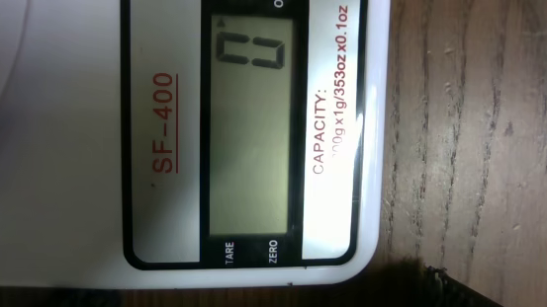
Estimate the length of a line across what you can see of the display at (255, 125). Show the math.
Real size ≈ 1.9 cm
Endpoints: (209, 125), (289, 126)
Apparent size = sqrt((289 - 209)^2 + (126 - 125)^2) = 80 px
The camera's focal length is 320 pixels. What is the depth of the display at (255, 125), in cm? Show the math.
Depth = focal length * real size / apparent size = 320 * 1.9 / 80 = 7.6 cm
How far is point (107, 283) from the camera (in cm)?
7.5
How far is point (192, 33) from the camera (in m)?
0.073
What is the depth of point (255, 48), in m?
0.075
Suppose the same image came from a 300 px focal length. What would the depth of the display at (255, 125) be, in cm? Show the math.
Depth = focal length * real size / apparent size = 300 * 1.9 / 80 = 7.1 cm
